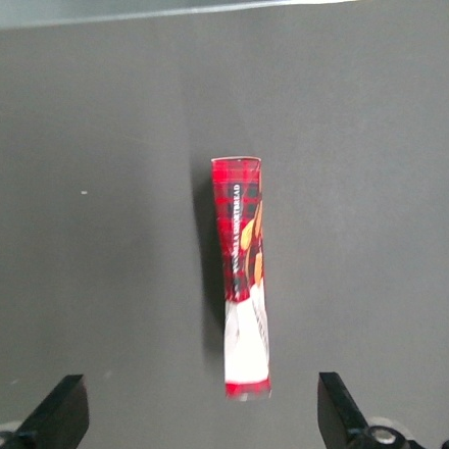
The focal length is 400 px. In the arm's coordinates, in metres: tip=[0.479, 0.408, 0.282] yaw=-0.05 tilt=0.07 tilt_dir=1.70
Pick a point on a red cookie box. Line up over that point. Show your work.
Red cookie box: at (245, 277)
Where the gripper would land: (219, 271)
Gap right in the picture ≈ 0.025 m
Gap up in the picture ≈ 0.011 m
Picture right, in the arm's axes = (cos(yaw), sin(yaw)) = (cos(-0.05), sin(-0.05)) = (0.999, -0.050)
Picture up, in the arm's axes = (-sin(yaw), cos(yaw)) = (0.050, 0.999)
Move = gap right * picture right + gap up * picture up = 0.025 * (0.999, -0.050) + 0.011 * (0.050, 0.999) = (0.026, 0.010) m
New position = tip + move = (0.479, 0.408) + (0.026, 0.010) = (0.505, 0.418) m
Length of the move = sqrt(0.026^2 + 0.010^2) = 0.028 m
Lined up to begin with (within 0.02 m)? 0.028 >= 0.02, so no
